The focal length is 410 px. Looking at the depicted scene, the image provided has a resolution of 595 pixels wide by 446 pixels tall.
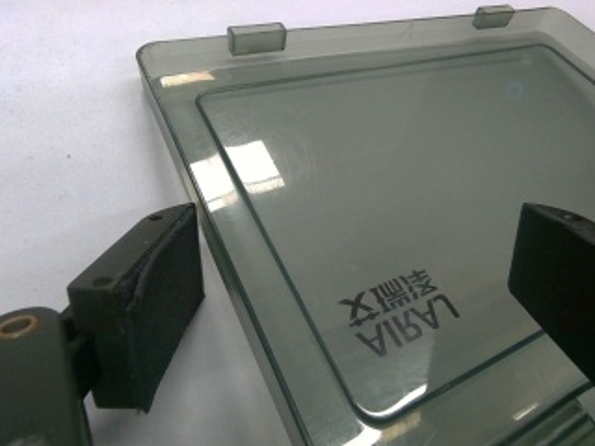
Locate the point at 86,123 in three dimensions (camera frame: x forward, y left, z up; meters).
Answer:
(0.120, 0.062, 0.029)

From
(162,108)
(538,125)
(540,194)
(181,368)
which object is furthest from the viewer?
(538,125)

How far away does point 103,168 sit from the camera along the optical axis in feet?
0.375

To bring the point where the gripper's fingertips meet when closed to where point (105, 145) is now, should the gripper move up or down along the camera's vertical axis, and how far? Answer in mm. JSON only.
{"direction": "up", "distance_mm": 24}

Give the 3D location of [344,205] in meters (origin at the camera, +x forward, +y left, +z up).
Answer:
(0.113, -0.013, 0.005)

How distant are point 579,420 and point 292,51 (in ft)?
0.470

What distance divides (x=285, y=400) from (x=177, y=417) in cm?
2.5

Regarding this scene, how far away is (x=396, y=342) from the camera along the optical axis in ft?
0.307

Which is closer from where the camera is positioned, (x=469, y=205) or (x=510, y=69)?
(x=469, y=205)

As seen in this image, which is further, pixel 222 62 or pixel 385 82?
pixel 385 82

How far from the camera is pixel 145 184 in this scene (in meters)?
0.115

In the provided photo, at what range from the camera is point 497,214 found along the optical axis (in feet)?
0.425

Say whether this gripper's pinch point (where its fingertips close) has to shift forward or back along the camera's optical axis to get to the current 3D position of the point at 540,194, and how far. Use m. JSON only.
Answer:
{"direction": "forward", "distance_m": 0.033}

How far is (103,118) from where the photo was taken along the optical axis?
0.401 feet

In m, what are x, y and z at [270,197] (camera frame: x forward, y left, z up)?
(0.108, 0.007, 0.007)

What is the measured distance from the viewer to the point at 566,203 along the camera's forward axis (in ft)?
0.476

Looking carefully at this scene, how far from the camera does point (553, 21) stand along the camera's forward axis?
0.721 feet

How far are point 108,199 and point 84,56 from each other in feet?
0.182

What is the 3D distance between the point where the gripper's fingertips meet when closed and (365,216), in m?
0.006

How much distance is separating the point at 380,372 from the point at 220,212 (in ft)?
0.176

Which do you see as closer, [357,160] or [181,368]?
[181,368]

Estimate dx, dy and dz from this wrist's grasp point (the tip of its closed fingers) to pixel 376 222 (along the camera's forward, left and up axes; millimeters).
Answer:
(1, -8, 2)

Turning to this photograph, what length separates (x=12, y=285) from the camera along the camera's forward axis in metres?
0.094

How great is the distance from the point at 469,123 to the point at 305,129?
0.073 metres

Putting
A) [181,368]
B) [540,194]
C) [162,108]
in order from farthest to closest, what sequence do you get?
[540,194] → [162,108] → [181,368]

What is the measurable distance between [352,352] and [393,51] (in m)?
0.133

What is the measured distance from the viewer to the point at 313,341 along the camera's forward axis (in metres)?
0.091
